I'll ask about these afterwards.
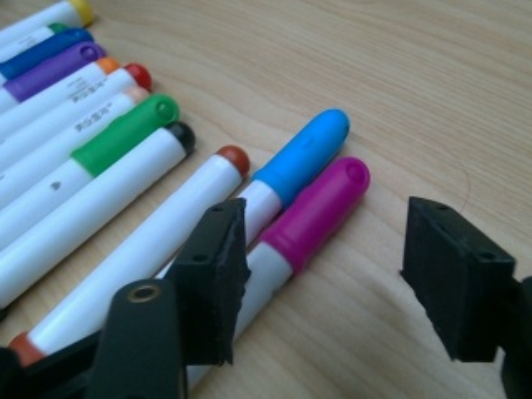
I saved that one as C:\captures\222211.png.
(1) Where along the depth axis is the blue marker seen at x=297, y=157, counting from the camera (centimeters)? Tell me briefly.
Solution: The depth is 13.3 cm.
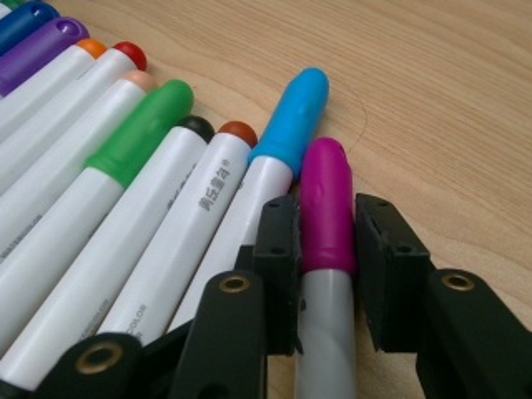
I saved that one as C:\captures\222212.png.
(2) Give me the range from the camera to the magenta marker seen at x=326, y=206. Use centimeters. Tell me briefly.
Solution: The camera is 8.8 cm from the magenta marker seen at x=326, y=206.
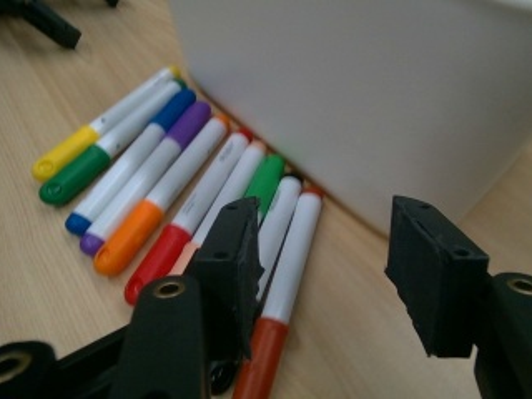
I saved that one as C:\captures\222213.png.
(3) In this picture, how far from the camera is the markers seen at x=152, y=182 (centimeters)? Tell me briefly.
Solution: The depth is 23.5 cm.
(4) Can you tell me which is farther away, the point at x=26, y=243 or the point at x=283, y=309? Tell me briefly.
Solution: The more distant is the point at x=26, y=243.
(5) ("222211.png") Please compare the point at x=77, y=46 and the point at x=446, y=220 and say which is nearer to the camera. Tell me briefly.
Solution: the point at x=446, y=220
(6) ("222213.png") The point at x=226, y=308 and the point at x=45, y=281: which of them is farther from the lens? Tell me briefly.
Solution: My answer is the point at x=45, y=281.
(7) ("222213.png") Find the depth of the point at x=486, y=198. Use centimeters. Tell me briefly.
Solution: Close to 23.7 cm.
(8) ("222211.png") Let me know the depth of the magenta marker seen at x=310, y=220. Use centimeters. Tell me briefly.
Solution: It's roughly 11.9 cm from the lens.
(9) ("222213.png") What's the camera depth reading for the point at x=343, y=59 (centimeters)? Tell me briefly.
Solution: Roughly 15.3 cm from the viewpoint.
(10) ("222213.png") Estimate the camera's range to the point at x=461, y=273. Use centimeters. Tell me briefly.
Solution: Roughly 6.7 cm from the viewpoint.
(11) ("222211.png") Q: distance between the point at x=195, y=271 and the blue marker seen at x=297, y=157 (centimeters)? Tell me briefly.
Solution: About 7.5 cm apart.
